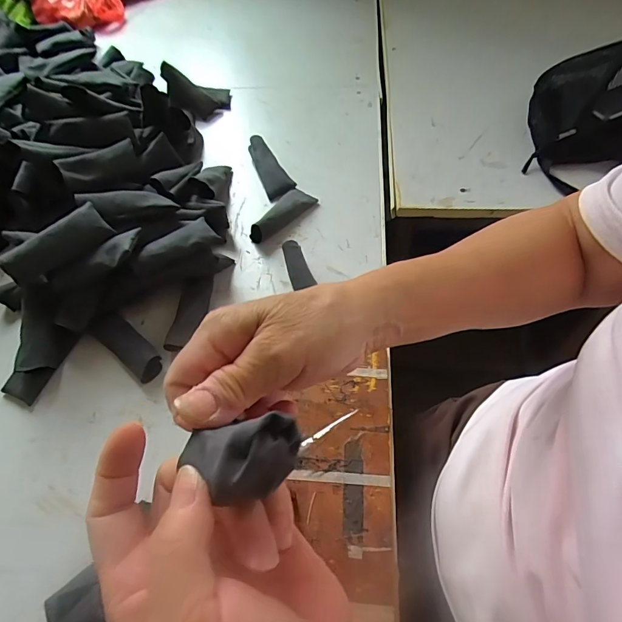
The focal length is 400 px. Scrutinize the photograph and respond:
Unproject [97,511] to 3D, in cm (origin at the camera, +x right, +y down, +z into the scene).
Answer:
(-8.5, 8.0, 16.1)

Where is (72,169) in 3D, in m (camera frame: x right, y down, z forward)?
(-0.267, -0.158, 0.451)

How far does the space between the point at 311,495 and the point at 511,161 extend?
0.53m

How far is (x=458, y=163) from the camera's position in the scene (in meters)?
0.59

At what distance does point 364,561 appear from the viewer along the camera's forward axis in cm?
33.7

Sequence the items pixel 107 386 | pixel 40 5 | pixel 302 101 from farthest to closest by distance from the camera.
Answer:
pixel 40 5
pixel 302 101
pixel 107 386

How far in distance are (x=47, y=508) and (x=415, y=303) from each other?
0.40 meters

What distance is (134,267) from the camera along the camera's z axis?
426mm

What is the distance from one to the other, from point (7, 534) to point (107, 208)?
334 millimetres

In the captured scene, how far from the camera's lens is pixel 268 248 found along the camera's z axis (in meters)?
0.53

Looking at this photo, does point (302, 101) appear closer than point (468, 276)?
No

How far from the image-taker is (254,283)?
19.89 inches

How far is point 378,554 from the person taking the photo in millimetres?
339

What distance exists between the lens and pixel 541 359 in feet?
1.60

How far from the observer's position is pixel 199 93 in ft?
2.22

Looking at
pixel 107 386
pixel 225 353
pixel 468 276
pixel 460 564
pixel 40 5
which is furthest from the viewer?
pixel 40 5

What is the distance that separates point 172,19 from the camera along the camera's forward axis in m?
0.82

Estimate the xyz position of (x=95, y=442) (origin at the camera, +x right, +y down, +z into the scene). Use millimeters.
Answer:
(-221, 135, 413)

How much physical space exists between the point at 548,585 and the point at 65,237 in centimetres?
49.2

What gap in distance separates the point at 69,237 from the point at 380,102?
21.04 inches

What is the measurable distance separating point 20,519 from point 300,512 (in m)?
0.27

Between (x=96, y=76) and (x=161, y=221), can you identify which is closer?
(x=161, y=221)
